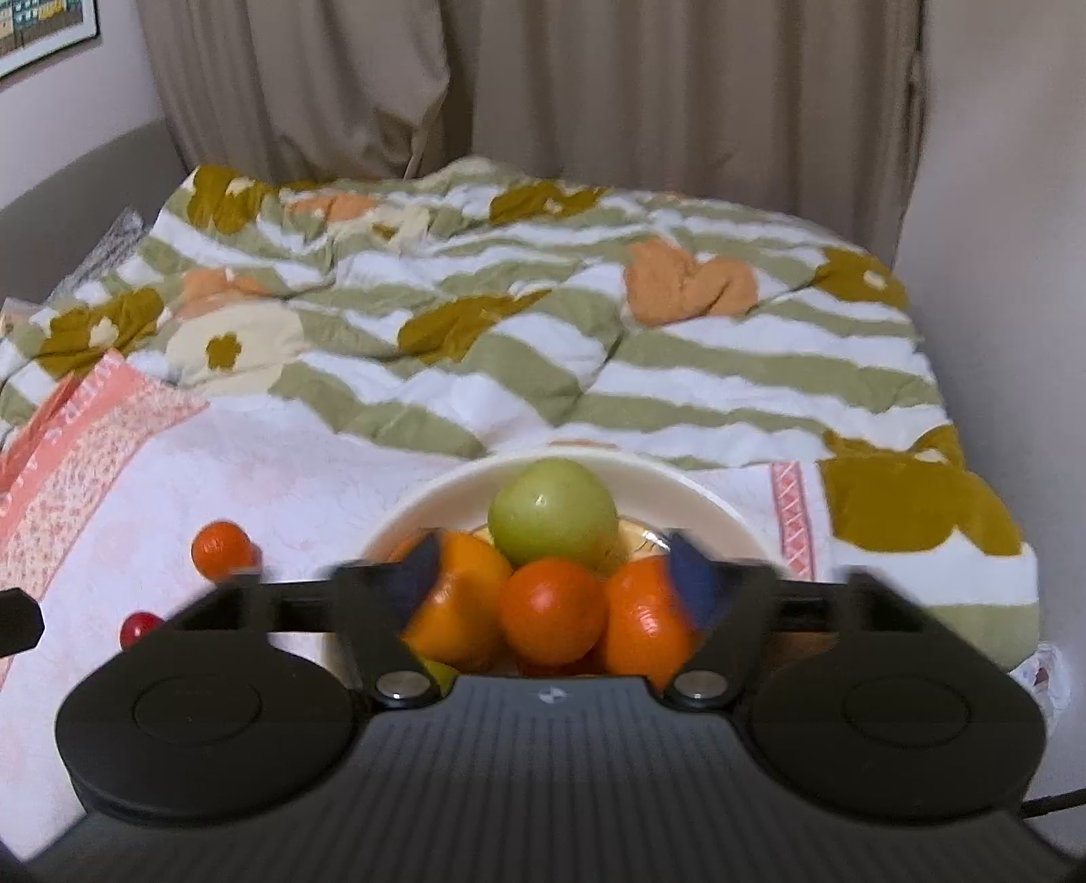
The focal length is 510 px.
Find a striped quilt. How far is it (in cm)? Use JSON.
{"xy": [454, 311], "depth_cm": 69.7}
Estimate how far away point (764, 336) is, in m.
0.67
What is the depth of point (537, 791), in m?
0.04
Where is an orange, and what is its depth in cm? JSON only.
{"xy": [552, 602], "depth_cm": 16.3}
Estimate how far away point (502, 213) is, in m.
0.98
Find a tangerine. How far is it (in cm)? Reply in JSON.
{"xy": [224, 550], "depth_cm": 21.7}
